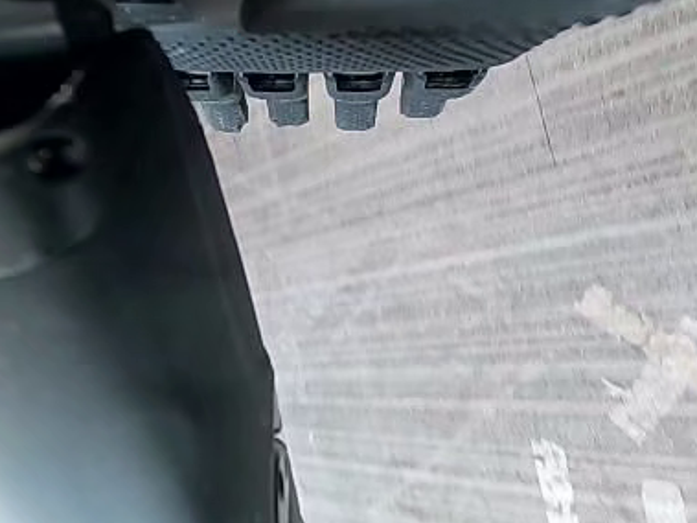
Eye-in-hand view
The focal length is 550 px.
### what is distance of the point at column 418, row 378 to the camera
~0.807 metres

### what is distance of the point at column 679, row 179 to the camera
~0.553 metres

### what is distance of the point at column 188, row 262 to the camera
~0.060 metres

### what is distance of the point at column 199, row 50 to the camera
~0.077 metres

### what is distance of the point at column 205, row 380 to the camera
~0.063 metres

